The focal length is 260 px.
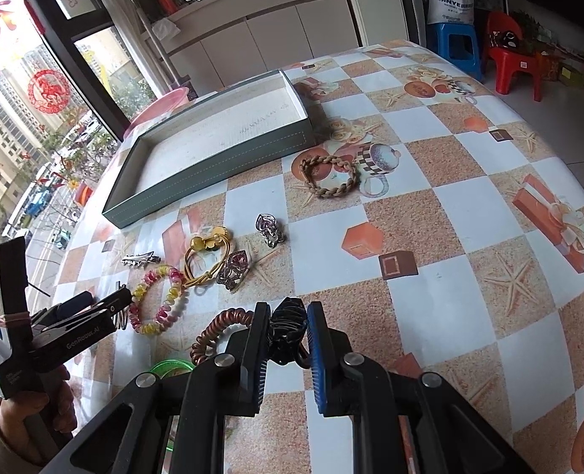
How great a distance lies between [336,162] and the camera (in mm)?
237

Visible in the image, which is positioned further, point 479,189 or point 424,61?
point 424,61

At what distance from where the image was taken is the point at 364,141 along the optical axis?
251 mm

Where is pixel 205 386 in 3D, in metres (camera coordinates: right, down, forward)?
(-0.024, 0.041, 0.060)

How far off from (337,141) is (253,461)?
11.58 inches

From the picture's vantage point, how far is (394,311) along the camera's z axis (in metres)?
0.152

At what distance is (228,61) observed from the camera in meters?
1.256

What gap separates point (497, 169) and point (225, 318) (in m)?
0.267

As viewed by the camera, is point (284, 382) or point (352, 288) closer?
point (284, 382)

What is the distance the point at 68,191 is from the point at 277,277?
1.086 metres

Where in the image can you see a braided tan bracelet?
(329, 175)

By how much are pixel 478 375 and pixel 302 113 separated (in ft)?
1.004

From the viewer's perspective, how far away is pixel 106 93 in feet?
2.954

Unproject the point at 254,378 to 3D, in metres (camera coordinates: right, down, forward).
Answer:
(-0.011, 0.041, 0.067)

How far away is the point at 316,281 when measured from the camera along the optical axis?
181 millimetres

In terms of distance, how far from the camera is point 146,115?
3.637 ft

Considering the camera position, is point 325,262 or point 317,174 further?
point 317,174

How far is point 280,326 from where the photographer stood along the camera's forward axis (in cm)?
10.6
